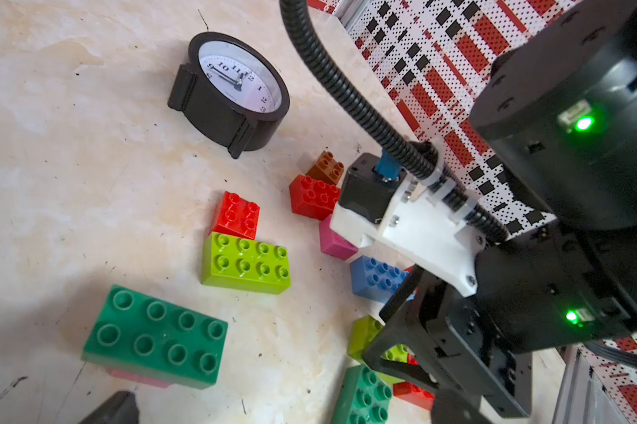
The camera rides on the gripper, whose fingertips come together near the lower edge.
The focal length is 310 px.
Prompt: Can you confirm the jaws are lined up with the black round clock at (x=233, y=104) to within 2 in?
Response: no

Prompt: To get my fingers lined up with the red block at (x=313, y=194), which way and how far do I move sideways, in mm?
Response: right 30 mm

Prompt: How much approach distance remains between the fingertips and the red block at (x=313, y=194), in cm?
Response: around 21.8 cm

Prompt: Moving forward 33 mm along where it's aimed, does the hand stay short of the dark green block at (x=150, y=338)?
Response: yes

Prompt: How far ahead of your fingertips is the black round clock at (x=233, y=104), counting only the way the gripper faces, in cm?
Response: around 22.2 cm

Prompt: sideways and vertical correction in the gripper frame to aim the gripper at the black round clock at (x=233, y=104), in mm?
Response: left 42 mm, up 58 mm

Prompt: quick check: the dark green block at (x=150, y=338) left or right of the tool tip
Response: left

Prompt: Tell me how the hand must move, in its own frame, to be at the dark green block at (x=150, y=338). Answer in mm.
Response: left 63 mm, down 23 mm, forward 49 mm

